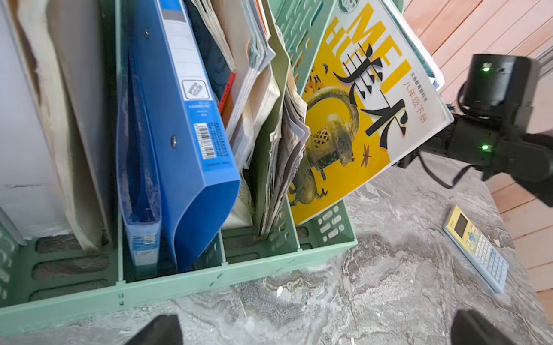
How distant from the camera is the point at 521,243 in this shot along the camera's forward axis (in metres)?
0.641

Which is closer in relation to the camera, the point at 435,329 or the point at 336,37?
the point at 336,37

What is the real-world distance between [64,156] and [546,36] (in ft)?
2.876

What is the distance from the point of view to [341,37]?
305 millimetres

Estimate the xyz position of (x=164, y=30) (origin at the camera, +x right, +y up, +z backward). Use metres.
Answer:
(-0.067, 0.082, -0.185)

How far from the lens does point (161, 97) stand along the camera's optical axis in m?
0.193

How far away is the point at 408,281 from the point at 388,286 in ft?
0.148

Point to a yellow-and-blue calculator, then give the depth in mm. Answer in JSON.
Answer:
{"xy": [478, 248], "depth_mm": 537}

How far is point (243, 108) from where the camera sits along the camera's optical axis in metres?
0.197

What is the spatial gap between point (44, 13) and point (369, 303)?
436mm

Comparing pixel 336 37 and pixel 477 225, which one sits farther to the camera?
pixel 477 225

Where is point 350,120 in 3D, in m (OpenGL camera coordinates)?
(0.085, 0.056, -0.318)

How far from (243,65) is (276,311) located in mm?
288

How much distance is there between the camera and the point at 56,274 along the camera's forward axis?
0.305 m

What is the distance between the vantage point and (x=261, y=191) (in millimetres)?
301

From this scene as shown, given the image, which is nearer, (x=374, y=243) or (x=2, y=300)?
(x=2, y=300)

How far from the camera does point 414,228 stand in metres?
0.513

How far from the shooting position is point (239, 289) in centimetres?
35.8
